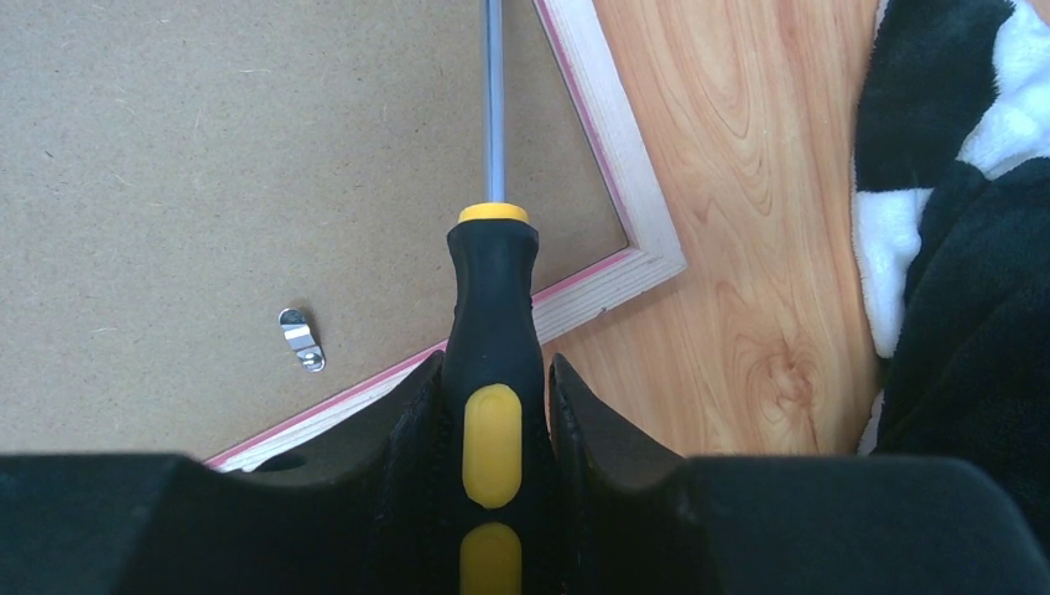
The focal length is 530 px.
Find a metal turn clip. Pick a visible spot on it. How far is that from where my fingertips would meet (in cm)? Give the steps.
Where the fingertips would meet: at (498, 364), depth ≈ 14.9 cm
Metal turn clip: at (300, 340), depth ≈ 16.9 cm
Ahead = object depth - fingertip depth = 16.9 - 14.9 = 2.0 cm
Right of the fingertips ≈ -6.4 cm
Down from the fingertips ≈ -0.5 cm
Straight-line distance = √(ahead² + right² + down²) = √(2.0² + (-6.4)² + (-0.5)²) = 6.7 cm
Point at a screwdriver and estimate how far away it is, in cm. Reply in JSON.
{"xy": [497, 507], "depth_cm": 10.0}
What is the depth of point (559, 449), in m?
0.109
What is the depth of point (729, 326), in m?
0.215
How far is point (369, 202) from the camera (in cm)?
16.7
